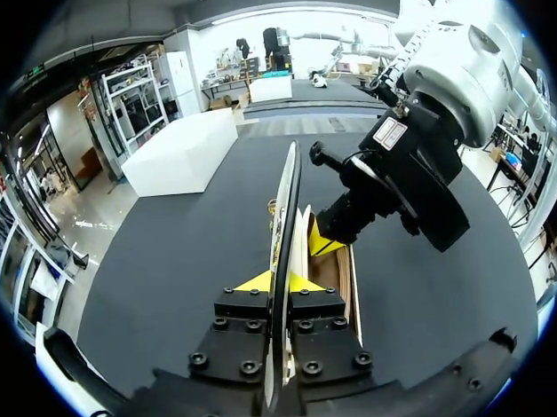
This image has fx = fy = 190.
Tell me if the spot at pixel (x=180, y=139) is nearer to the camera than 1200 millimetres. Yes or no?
Yes.
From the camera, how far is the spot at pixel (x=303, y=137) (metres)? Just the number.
0.717
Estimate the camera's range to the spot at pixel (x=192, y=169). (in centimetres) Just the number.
46.8
